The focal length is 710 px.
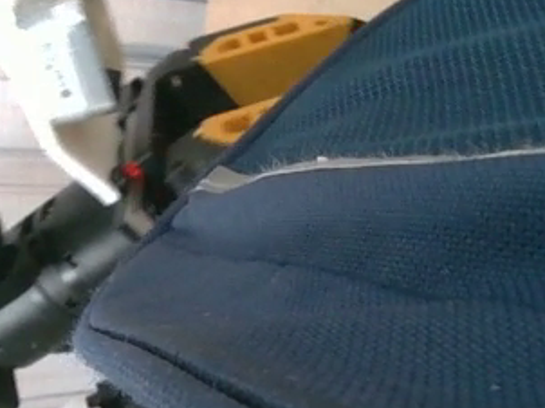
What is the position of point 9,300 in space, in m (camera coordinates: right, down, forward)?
(-0.097, 0.036, 0.252)

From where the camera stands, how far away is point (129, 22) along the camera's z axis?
0.717 m

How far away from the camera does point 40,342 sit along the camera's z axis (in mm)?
261

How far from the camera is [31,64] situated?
206 millimetres

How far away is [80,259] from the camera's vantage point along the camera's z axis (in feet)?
0.794

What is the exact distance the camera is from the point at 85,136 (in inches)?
8.93

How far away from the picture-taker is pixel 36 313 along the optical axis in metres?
0.248

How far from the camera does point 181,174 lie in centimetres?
23.6

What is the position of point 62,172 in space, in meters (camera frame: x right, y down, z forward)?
(-0.227, -0.034, 0.748)

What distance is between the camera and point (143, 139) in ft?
0.798

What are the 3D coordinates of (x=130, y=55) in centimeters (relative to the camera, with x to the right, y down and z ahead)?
(-14.7, -15.3, 73.1)

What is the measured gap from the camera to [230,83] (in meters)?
0.267
